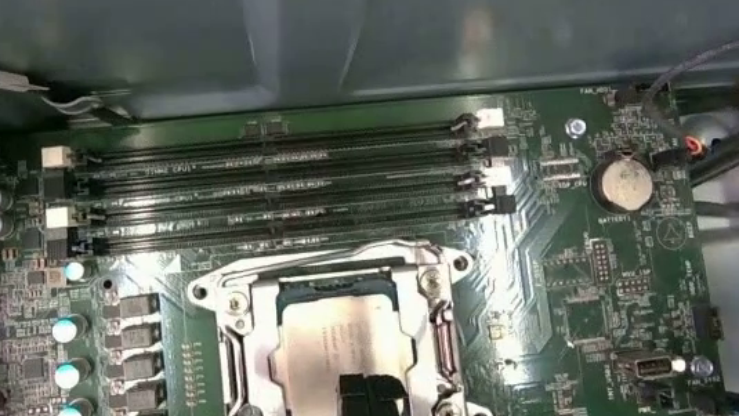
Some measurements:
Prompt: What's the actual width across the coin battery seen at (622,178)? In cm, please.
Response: 2.3 centimetres

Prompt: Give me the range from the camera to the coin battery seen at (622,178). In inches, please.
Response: 8.0 inches

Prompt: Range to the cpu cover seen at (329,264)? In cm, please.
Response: 19.5 centimetres

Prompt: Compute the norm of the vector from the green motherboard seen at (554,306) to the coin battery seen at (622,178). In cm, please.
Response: 5.4 centimetres

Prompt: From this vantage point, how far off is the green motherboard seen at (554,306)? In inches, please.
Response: 8.0 inches

